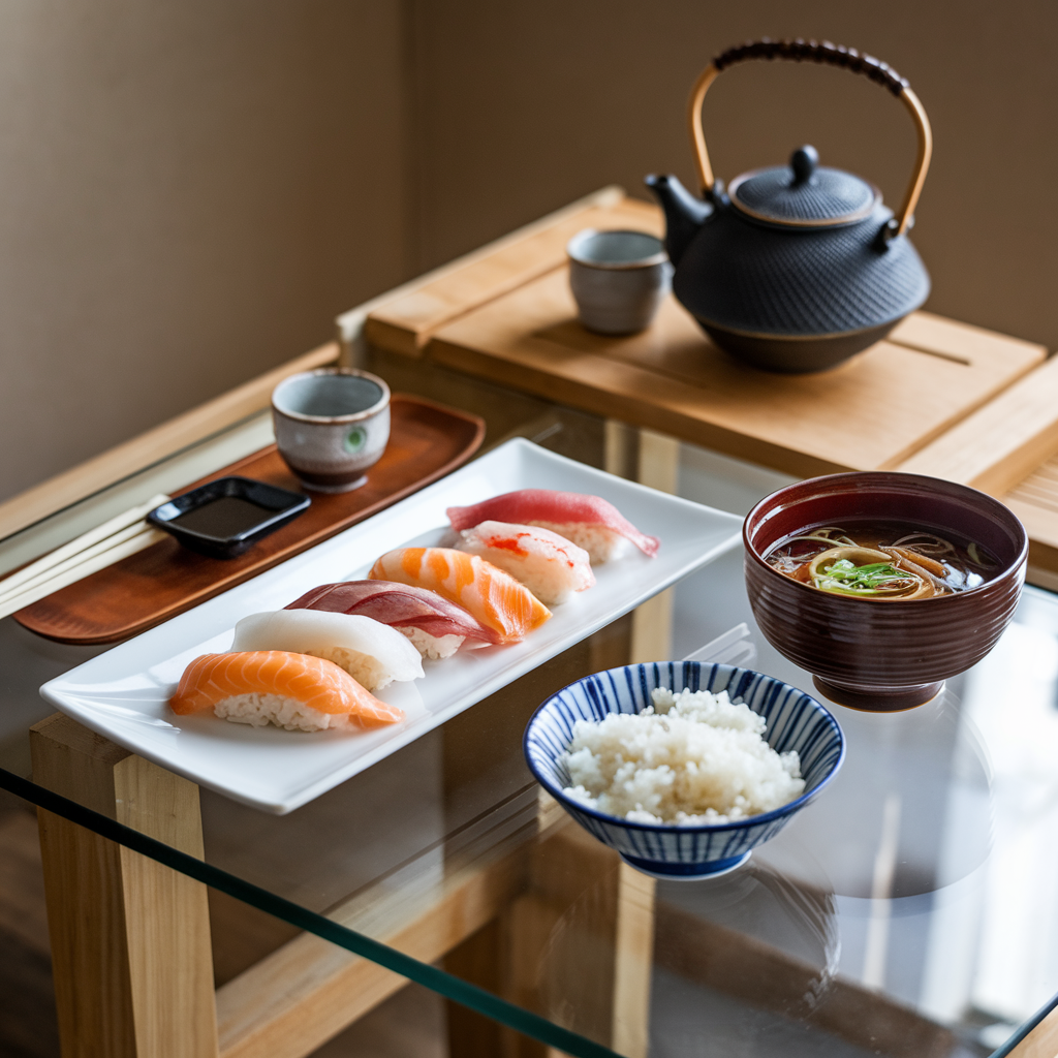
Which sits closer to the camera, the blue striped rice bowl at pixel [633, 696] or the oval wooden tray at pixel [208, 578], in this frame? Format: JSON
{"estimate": "blue striped rice bowl"}
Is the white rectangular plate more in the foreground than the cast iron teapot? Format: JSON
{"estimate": true}
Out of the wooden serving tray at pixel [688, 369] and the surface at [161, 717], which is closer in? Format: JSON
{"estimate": "surface at [161, 717]"}
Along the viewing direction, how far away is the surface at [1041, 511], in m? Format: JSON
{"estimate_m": 1.030}
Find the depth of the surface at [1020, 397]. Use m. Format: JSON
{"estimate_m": 1.110}
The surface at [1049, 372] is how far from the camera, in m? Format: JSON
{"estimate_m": 1.136}
